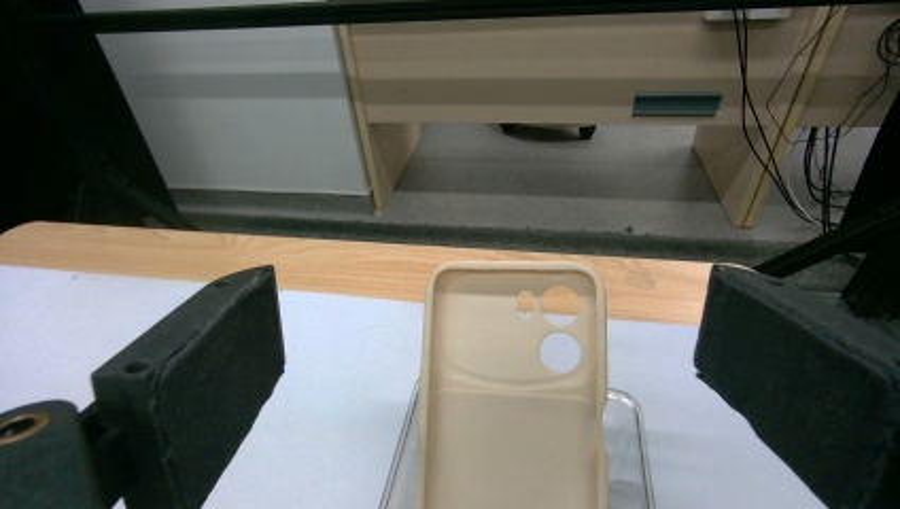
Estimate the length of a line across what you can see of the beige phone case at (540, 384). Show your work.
Real size: about 8.0 cm
Edge pixels: (421, 384), (606, 384)
Apparent size = 606 - 421 = 185 px
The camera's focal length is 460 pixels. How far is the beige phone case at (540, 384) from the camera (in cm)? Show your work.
Depth = focal length * real size / apparent size = 460 * 8.0 / 185 = 19.9 cm
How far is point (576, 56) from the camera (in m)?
1.20
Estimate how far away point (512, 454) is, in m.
0.20
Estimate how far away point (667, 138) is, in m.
1.92
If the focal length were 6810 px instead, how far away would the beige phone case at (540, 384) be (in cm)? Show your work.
Depth = focal length * real size / apparent size = 6810 * 8.0 / 185 = 294.5 cm
